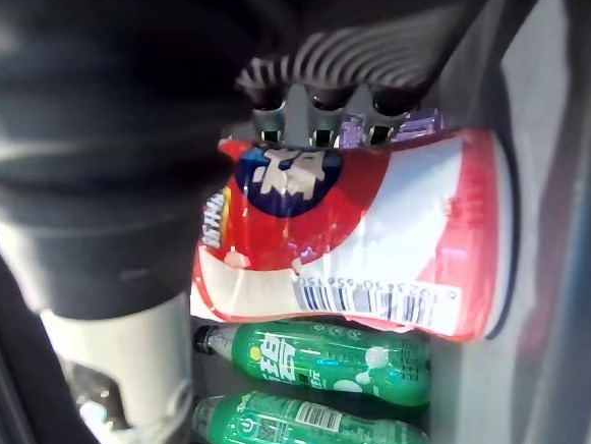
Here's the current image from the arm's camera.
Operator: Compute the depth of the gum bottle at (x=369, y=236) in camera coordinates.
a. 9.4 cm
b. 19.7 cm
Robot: a
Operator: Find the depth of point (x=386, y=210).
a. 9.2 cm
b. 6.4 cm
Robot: a
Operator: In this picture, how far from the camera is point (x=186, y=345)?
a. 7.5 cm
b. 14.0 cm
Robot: a
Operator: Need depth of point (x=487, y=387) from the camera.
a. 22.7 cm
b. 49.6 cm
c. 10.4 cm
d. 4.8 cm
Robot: c
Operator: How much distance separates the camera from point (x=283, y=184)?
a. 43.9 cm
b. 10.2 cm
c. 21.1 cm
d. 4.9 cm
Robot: b
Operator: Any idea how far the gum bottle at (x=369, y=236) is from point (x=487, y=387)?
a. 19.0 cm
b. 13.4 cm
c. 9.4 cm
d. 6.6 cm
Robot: d
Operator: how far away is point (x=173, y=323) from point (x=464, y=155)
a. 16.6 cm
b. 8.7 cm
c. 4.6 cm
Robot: b
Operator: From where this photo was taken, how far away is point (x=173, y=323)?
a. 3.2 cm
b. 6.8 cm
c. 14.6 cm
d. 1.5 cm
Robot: b
